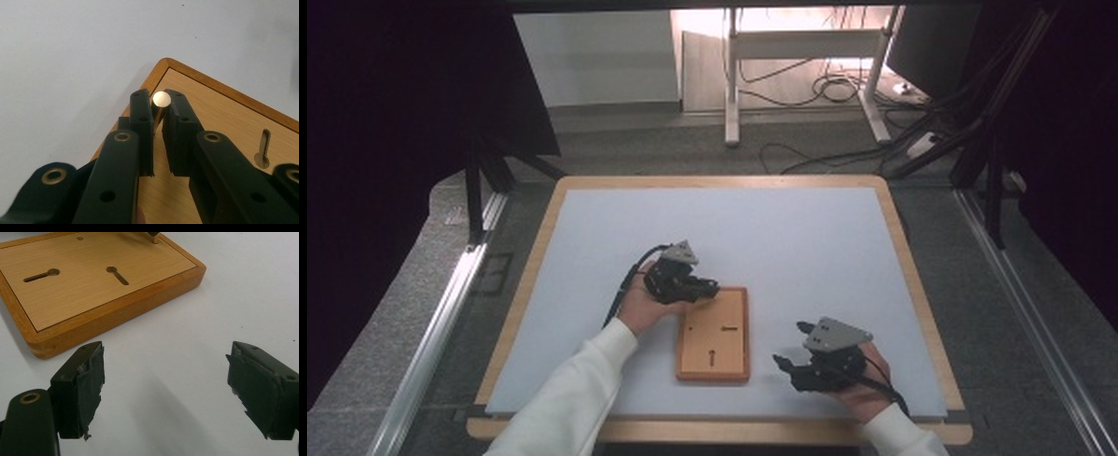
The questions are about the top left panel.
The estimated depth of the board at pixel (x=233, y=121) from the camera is 13 centimeters.
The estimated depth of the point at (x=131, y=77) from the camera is 16 centimeters.
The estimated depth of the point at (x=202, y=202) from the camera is 7 centimeters.
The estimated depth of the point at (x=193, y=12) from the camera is 22 centimeters.
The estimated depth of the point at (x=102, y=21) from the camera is 19 centimeters.
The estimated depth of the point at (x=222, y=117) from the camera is 13 centimeters.
